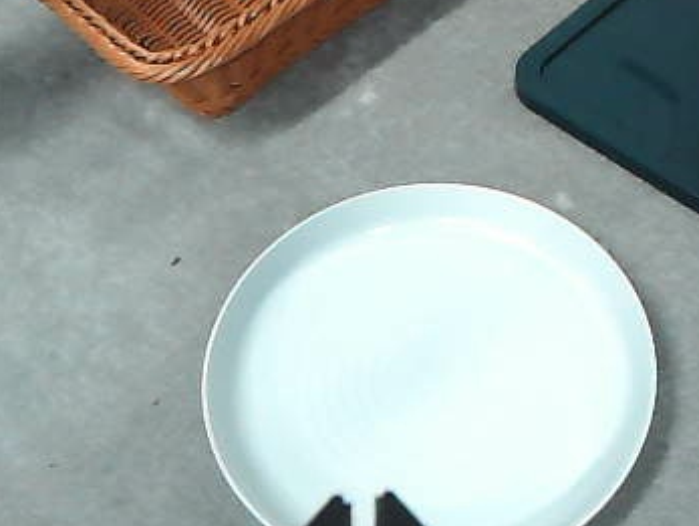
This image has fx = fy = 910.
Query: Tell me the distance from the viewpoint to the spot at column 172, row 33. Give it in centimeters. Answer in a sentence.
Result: Looking through the camera, the spot at column 172, row 33 is about 53.6cm away.
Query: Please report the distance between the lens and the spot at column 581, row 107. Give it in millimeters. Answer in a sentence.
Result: From where the picture was taken, the spot at column 581, row 107 is about 457mm away.
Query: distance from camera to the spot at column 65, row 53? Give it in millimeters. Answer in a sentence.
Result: Measured from the camera, the spot at column 65, row 53 is 551mm away.
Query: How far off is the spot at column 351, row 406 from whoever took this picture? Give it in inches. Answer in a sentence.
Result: Looking through the camera, the spot at column 351, row 406 is about 15.0in away.
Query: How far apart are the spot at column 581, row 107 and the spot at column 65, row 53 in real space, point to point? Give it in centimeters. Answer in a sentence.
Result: The distance of the spot at column 581, row 107 from the spot at column 65, row 53 is about 30.4cm.
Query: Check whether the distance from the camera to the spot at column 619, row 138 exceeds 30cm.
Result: Yes.
